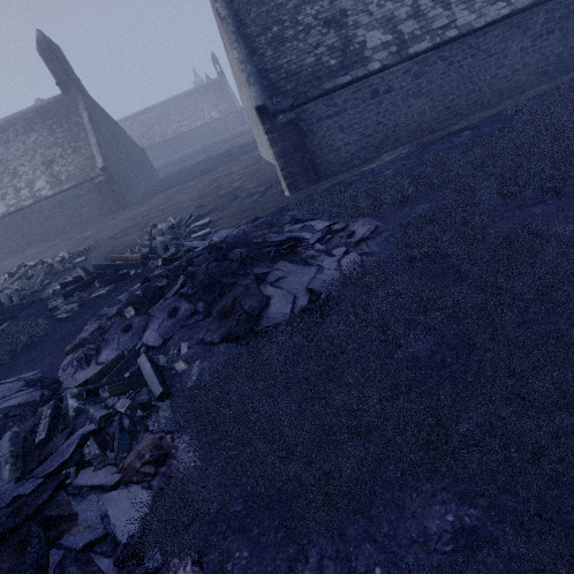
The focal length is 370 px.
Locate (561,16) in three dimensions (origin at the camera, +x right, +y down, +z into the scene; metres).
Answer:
(10.28, -10.07, 13.16)

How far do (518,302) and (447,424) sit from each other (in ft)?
7.15

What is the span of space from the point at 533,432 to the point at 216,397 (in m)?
3.68

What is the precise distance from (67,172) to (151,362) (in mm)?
28047

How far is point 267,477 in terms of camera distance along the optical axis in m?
3.71

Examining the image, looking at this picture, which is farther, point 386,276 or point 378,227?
point 378,227

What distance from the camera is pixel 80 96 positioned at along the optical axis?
101 feet

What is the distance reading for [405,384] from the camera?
413cm

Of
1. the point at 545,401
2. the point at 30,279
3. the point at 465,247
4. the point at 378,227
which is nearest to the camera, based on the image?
the point at 545,401

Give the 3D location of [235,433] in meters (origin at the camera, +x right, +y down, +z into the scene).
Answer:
(-0.59, 1.74, 4.37)

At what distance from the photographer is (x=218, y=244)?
32.4ft

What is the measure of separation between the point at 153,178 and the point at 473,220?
38200 millimetres

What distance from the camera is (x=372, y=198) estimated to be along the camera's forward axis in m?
9.89

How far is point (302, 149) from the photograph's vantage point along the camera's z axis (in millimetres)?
13736

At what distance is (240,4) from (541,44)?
1182 centimetres

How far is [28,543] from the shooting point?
4.16 m

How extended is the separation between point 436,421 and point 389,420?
0.56 meters

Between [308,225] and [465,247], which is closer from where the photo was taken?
[465,247]

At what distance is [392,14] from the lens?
13683mm

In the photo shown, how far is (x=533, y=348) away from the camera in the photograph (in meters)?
3.75

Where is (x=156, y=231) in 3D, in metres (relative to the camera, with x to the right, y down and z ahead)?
(-5.03, -2.16, 14.84)

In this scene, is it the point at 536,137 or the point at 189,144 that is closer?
the point at 536,137

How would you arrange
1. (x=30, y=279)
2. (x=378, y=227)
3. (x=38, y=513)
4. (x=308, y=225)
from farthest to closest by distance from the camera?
(x=30, y=279) > (x=308, y=225) > (x=378, y=227) > (x=38, y=513)
